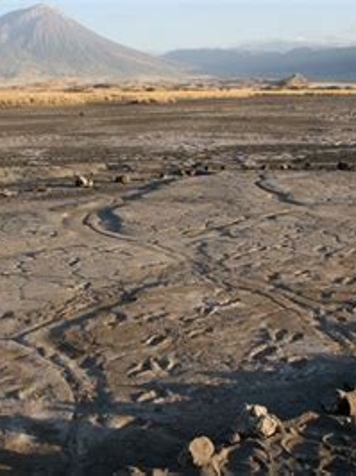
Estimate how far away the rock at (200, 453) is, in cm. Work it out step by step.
Edge pixels: (200, 435), (200, 467)
True size ≈ 15.8 cm
Apparent size = 467 - 435 = 32 px
Focal length ≈ 840 px
Depth = focal length · true size / apparent size = 840 · 15.8 / 32 = 414.8 cm
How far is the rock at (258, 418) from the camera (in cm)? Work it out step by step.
Edge pixels: (236, 421), (280, 421)
True size ≈ 24.1 cm
Apparent size = 280 - 236 = 44 px
Depth = focal length · true size / apparent size = 840 · 24.1 / 44 = 460.1 cm
